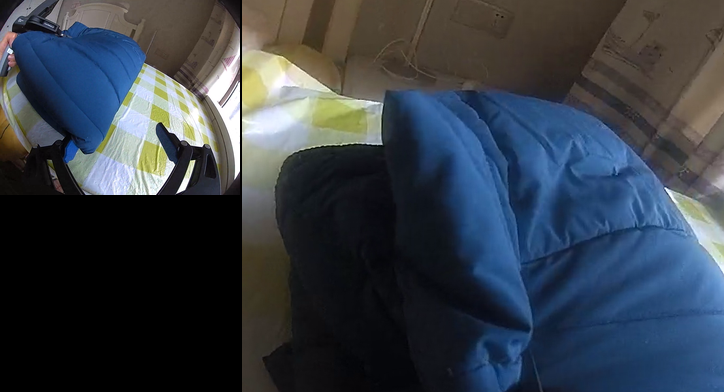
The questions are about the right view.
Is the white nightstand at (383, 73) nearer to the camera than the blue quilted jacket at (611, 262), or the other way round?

the blue quilted jacket

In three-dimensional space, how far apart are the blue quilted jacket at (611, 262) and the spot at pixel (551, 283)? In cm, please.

3.1 cm

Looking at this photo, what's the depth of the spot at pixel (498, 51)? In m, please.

1.173 m

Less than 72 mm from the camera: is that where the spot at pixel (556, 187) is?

no

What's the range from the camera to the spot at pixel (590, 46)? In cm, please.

123.6 cm

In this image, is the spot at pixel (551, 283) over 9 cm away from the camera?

yes

